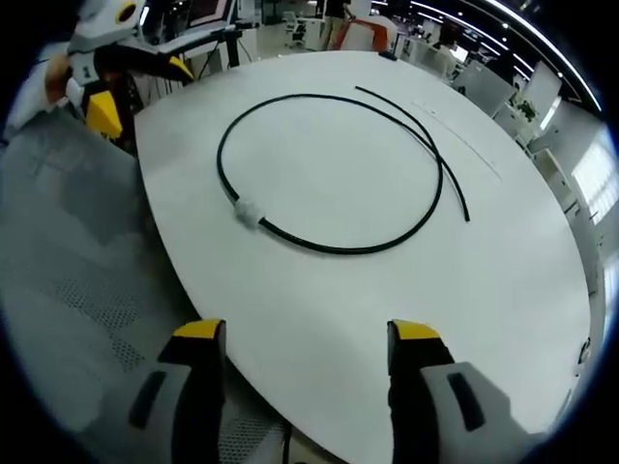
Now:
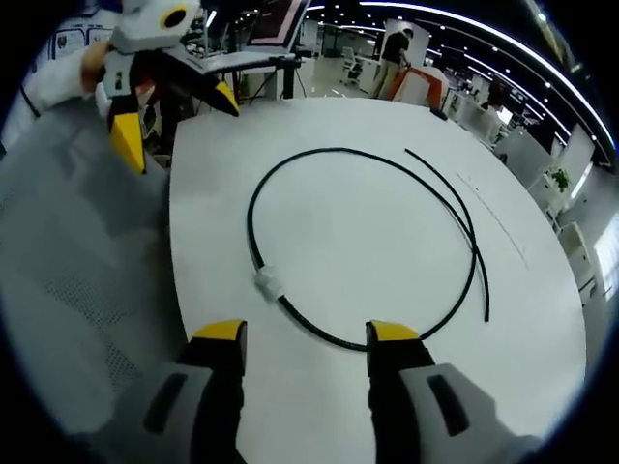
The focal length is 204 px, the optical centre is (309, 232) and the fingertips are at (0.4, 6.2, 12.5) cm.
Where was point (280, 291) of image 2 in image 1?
[259, 214]
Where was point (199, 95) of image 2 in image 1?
[155, 72]
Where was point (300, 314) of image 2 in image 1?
[282, 230]
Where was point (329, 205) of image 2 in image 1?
[292, 140]
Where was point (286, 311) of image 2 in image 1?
[269, 231]
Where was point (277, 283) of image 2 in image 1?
[255, 208]
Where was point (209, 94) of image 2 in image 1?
[164, 69]
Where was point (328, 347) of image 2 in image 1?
[316, 257]
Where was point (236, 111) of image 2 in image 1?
[190, 79]
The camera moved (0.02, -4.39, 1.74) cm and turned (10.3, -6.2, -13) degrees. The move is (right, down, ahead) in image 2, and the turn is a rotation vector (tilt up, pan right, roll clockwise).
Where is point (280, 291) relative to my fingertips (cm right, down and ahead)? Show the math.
Match in image 1: (259, 214)
Lens distortion: small
With the camera's turn undone = (259, 214) rotated by (-10.3, 6.2, 13) degrees = (283, 242)
Parallax in y = 242 - 291 = -49 px
Pixels from centre = 242 - 232 = 10 px
Depth = (focal length * move down - pixels from centre * move ahead) / parallax = (204 * (-4.39) - 10 * 1.74) / (-49) = (-895.56 - 17.4) / (-49) = -912.96 / (-49) = 18.6 cm
Right of the camera: about -2.8 cm
Down from the camera: about 5.6 cm
Offset = (right, down, depth) - fingertips = (-2.8, 5.6, 18.6) - (0.4, 6.2, 12.5) = (-3.2, -0.6, 6.1) cm
Between the fingers? no
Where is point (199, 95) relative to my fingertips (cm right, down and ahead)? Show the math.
Match in image 1: (155, 72)
Lens distortion: too large to triangulate
Depth by eye: about 16.7 cm
Right of the camera: about -12.5 cm
Down from the camera: about -15.6 cm
Offset = (right, down, depth) - fingertips = (-12.5, -15.6, 16.7) - (0.4, 6.2, 12.5) = (-12.9, -21.8, 4.2) cm
Between the fingers? no
